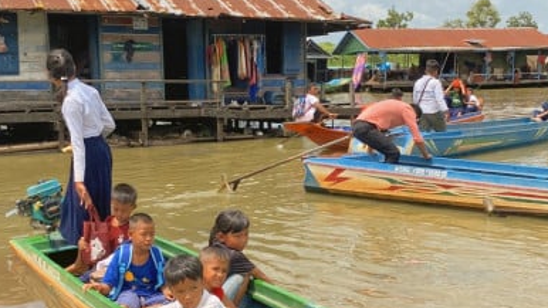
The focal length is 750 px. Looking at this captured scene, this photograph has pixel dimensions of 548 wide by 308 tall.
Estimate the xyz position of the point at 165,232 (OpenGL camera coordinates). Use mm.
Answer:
(-1228, -882, -8457)

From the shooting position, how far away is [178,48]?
19.4 metres

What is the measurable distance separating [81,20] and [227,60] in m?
3.53

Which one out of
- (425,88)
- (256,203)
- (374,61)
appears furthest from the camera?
(374,61)

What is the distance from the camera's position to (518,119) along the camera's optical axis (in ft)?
54.1

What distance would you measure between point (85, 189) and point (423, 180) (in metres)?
5.26

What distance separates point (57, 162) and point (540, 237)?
979 cm

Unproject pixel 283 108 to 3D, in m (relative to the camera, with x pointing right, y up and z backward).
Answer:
(0.22, 1.08, -18.14)

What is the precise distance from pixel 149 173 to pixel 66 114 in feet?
26.4

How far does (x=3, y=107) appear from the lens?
15.4 metres

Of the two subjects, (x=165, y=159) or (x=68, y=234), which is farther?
(x=165, y=159)

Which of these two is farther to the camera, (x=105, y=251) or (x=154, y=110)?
(x=154, y=110)

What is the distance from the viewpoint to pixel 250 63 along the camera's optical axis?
1826 cm

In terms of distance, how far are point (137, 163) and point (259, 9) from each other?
18.3 ft

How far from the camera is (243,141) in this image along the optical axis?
717 inches

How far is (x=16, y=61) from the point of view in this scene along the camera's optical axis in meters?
15.8

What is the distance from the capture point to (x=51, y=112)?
15.8 m

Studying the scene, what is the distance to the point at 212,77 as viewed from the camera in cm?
1797

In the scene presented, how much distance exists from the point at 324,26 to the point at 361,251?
42.4 feet

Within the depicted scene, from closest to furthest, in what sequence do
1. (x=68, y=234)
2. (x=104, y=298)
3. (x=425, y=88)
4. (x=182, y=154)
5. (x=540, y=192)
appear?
(x=104, y=298) → (x=68, y=234) → (x=540, y=192) → (x=425, y=88) → (x=182, y=154)

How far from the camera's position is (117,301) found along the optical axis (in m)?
4.71

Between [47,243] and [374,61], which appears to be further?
[374,61]

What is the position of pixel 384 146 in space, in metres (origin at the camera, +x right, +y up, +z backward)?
(1.42, 0.09, -9.82)
